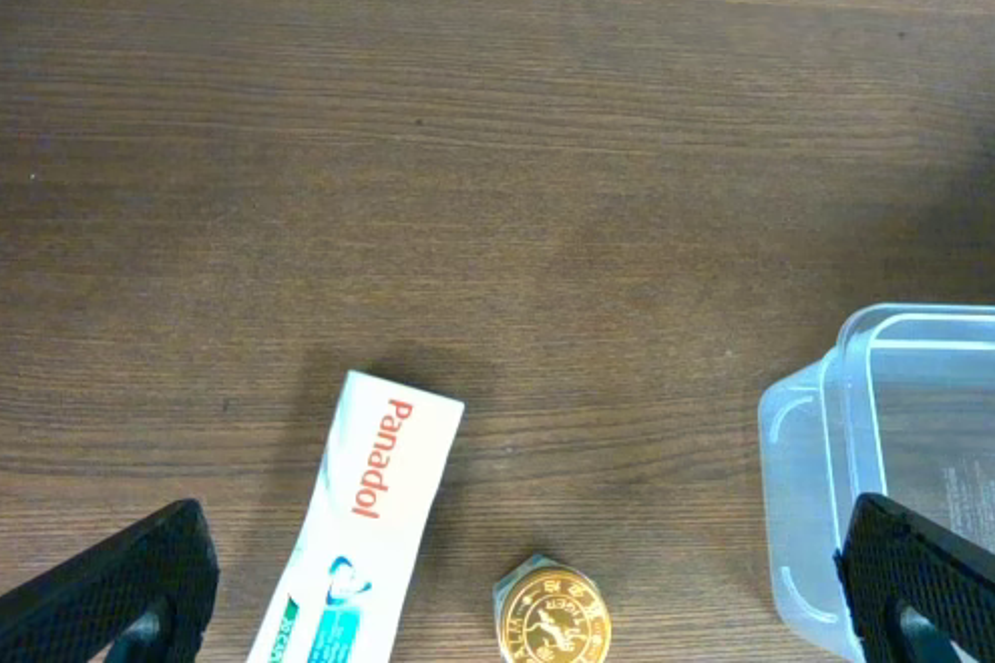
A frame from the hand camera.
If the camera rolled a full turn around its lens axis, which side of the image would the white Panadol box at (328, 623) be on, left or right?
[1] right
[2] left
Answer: [2] left
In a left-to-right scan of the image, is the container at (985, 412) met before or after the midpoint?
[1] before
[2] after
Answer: [2] after
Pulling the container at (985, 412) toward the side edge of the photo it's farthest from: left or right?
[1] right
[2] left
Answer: [2] left
